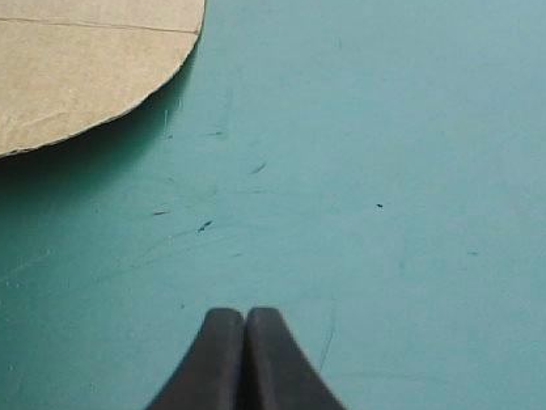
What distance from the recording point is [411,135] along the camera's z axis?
0.866ft

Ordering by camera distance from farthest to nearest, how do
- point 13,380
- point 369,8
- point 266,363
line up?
point 369,8
point 13,380
point 266,363

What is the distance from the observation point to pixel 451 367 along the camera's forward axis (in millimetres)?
225

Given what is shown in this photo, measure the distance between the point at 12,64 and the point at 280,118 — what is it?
11.3 centimetres

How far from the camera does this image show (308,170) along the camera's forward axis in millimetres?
254

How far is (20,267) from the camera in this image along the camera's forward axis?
0.751 ft

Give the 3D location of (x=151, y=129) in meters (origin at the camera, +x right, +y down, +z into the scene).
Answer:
(-0.049, -0.031, 0.257)

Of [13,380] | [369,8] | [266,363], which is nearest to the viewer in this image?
[266,363]

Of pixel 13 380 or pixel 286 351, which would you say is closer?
pixel 286 351

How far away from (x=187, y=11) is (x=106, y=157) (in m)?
0.081

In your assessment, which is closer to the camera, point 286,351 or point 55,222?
point 286,351

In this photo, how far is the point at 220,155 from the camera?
0.254 m

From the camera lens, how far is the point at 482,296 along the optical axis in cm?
23.6

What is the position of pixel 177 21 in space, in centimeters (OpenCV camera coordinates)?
(-4.2, -8.1, 28.2)

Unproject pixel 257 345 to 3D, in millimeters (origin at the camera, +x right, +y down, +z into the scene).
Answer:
(-3, 22, 102)

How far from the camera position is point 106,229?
0.237 meters

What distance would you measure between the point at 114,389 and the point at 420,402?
0.101 m

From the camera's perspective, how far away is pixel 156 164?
0.250 m

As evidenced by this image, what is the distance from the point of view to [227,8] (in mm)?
289

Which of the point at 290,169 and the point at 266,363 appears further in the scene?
the point at 290,169

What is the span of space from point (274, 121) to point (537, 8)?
134 mm

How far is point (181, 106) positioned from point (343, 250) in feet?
0.290

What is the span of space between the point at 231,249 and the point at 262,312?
0.122 metres
